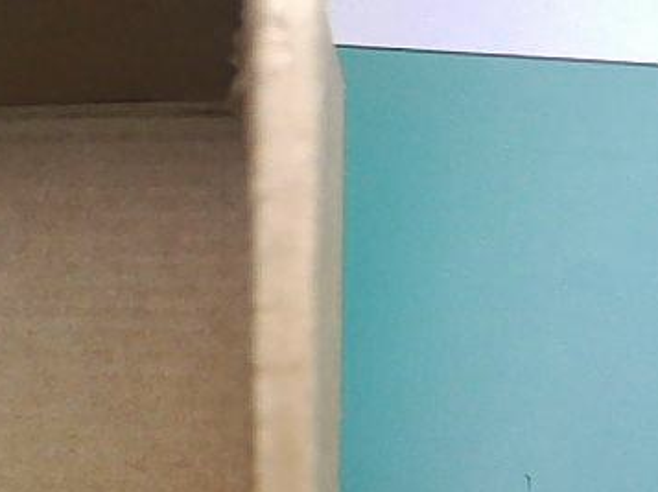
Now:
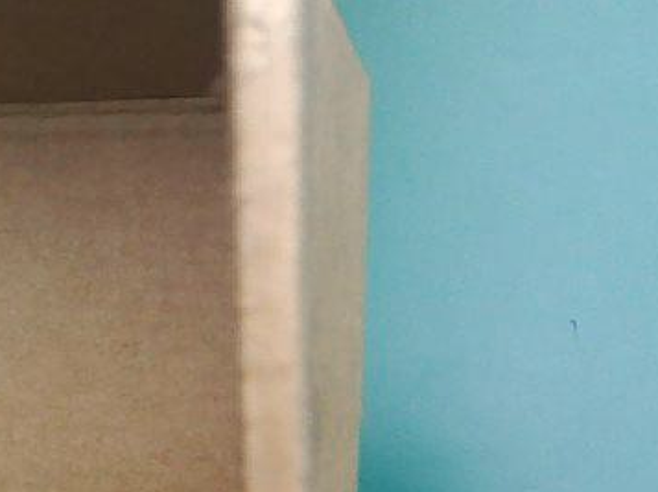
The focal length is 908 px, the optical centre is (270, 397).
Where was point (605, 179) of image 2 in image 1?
[552, 348]
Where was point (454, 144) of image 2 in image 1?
[420, 306]
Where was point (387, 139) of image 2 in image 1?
[361, 296]
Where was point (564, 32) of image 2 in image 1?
[524, 215]
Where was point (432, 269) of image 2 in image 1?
[392, 416]
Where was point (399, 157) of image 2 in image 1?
[370, 313]
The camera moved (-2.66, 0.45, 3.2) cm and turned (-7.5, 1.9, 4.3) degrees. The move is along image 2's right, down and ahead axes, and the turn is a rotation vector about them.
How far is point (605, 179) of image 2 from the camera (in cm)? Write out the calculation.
Match in image 1: (552, 348)
Lens distortion: small
Corrected for the turn = (552, 348) rotated by (7.5, -1.9, -4.3) degrees = (515, 208)
Shift in x = 515 - 605 = -90 px
Pixels from centre = 515 - 270 = 245 px
Depth = (focal length * move right - pixels from centre * move ahead) / shift = (908 * (-2.66) - 245 * 3.2) / (-90) = (-2415.28 - 784) / (-90) = -3199.28 / (-90) = 35.5 cm
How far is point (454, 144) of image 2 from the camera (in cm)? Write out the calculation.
Match in image 1: (420, 306)
Lens distortion: small
Corrected for the turn = (420, 306) rotated by (7.5, -1.9, -4.3) degrees = (380, 174)
Shift in x = 380 - 454 = -74 px
Pixels from centre = 380 - 270 = 110 px
Depth = (focal length * move right - pixels from centre * move ahead) / shift = (908 * (-2.66) - 110 * 3.2) / (-74) = (-2415.28 - 352) / (-74) = -2767.28 / (-74) = 37.4 cm
